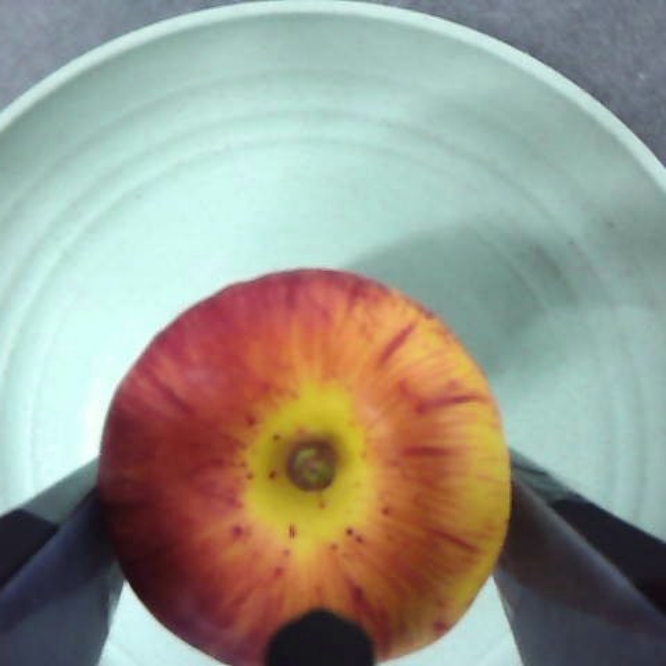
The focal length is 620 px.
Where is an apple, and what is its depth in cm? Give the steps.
Position in the image: (304, 457)
Edges: (100, 472), (509, 459)
Size in pixels = sqrt((509 - 100)^2 + (472 - 459)^2) = 409 px
Physical size: about 6.2 cm
Depth = focal length * physical size / size in pixels = 620 * 6.2 / 409 = 9.4 cm
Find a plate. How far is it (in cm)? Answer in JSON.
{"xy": [239, 142], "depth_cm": 16.0}
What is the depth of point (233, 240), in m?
0.164
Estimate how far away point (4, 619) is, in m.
0.078
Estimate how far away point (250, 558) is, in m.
0.086
